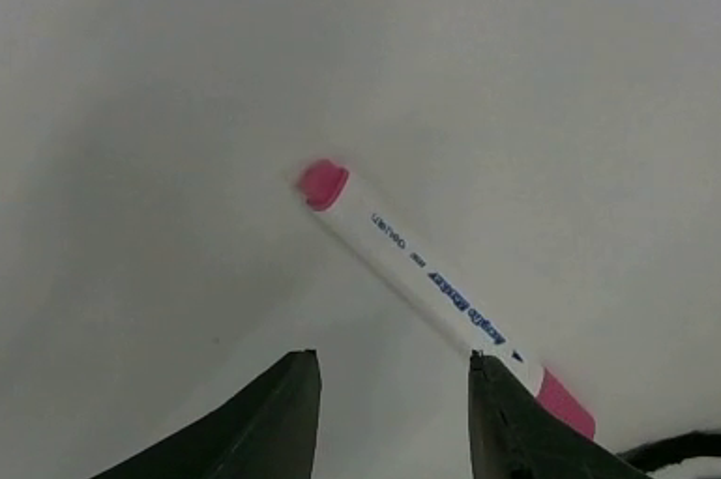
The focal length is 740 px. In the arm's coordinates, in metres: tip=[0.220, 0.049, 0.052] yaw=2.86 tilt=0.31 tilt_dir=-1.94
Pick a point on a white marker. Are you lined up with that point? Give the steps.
White marker: pixel (336, 193)
Spot straight below the gripper: (388, 246)
Error right in the picture: about -0.013 m
Error up in the picture: about 0.016 m
Picture right, in the arm's axes = (cos(yaw), sin(yaw)) = (cos(2.86), sin(2.86)) = (-0.961, 0.278)
Picture up, in the arm's axes = (-sin(yaw), cos(yaw)) = (-0.278, -0.961)
Move = error right * picture right + error up * picture up = -0.013 * (-0.961, 0.278) + 0.016 * (-0.278, -0.961) = (0.008, -0.019) m
New position = tip + move = (0.220, 0.049) + (0.008, -0.019) = (0.228, 0.030) m
Distance to move = sqrt(0.008^2 + (-0.019)^2) = 0.021 m
Lined up (within 0.02 m)? 0.021 >= 0.02, so no
